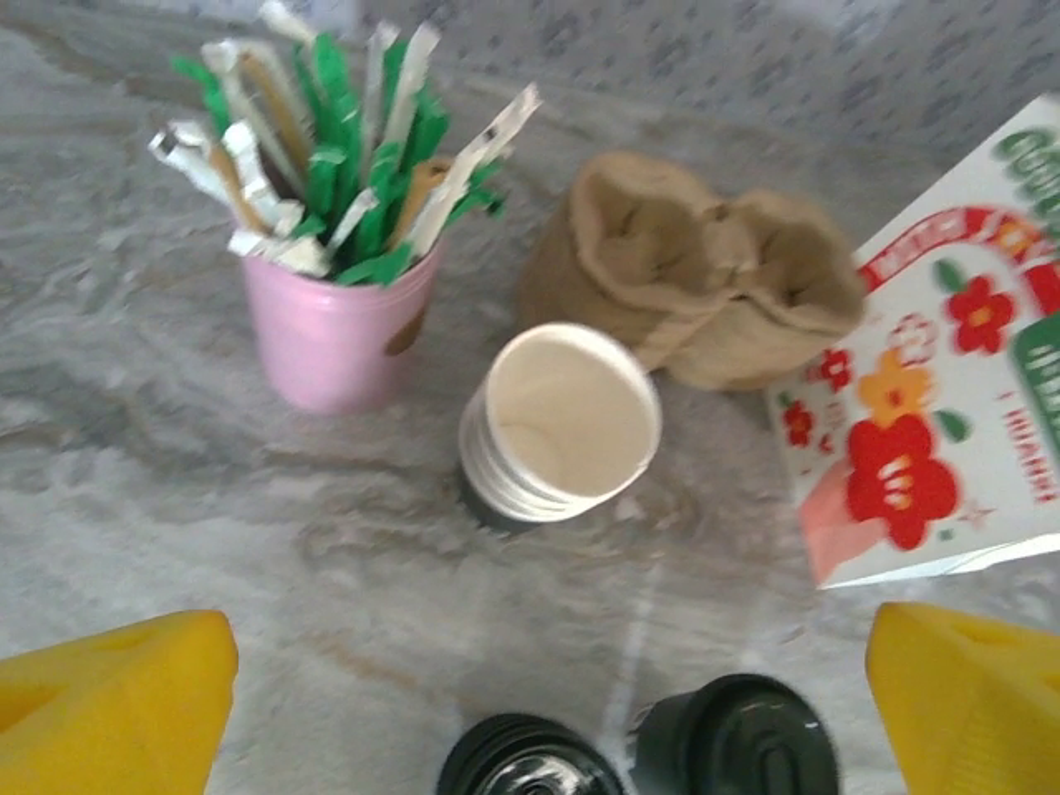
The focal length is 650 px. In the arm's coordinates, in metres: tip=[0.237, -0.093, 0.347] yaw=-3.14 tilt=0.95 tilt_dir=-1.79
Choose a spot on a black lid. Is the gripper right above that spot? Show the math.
Black lid: at (759, 741)
Going straight down, the gripper lands at: (380, 706)
Gap right in the image ≈ 0.169 m
Gap up in the image ≈ -0.017 m
Image right, in the arm's axes = (cos(yaw), sin(yaw)) = (cos(-3.14), sin(-3.14)) = (-1.000, -0.002)
Image up, in the arm's axes = (-sin(yaw), cos(yaw)) = (0.002, -1.000)
Move = gap right · image right + gap up · image up = 0.169 · (-1.000, -0.002) + (-0.017) · (0.002, -1.000) = (-0.169, 0.017) m
Goal = tip + move = (0.237, -0.093) + (-0.169, 0.017) = (0.068, -0.076) m
Length of the move = √((-0.169)² + 0.017²) = 0.170 m
Lined up (within 0.02 m)? 0.170 ≥ 0.02, so no
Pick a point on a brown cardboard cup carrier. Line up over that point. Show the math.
Brown cardboard cup carrier: at (722, 293)
Going straight down, the gripper lands at: (380, 706)
Gap right in the image ≈ 0.162 m
Gap up in the image ≈ 0.218 m
Image right, in the arm's axes = (cos(yaw), sin(yaw)) = (cos(-3.14), sin(-3.14)) = (-1.000, -0.002)
Image up, in the arm's axes = (-sin(yaw), cos(yaw)) = (0.002, -1.000)
Move = gap right · image right + gap up · image up = 0.162 · (-1.000, -0.002) + 0.218 · (0.002, -1.000) = (-0.162, -0.218) m
Goal = tip + move = (0.237, -0.093) + (-0.162, -0.218) = (0.075, -0.311) m
Length of the move = √((-0.162)² + (-0.218)²) = 0.272 m
Lined up to begin with (within 0.02 m)? 0.272 ≥ 0.02, so no
